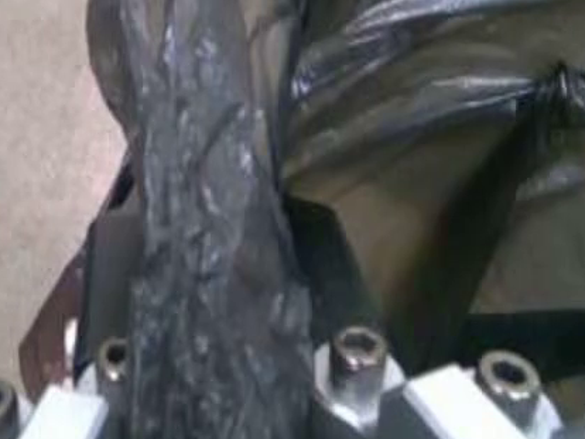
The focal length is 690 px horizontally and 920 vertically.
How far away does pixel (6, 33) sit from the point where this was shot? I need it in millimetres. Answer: 575
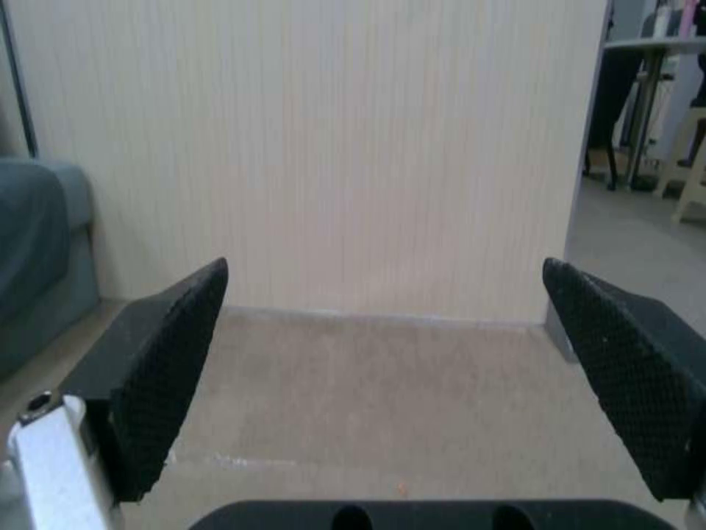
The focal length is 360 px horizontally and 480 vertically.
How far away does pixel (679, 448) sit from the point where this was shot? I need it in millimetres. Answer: 74
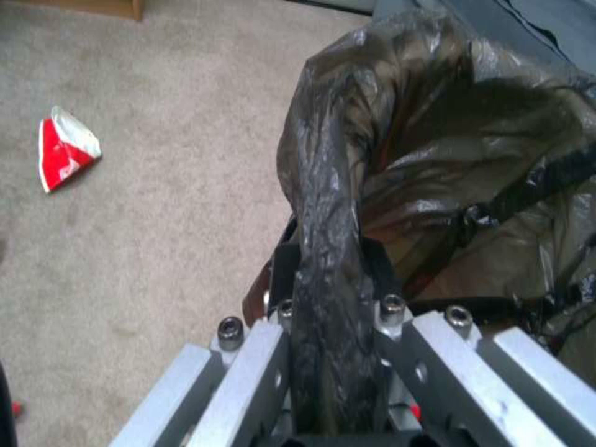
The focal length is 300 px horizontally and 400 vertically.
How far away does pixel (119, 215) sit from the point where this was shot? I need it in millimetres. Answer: 537
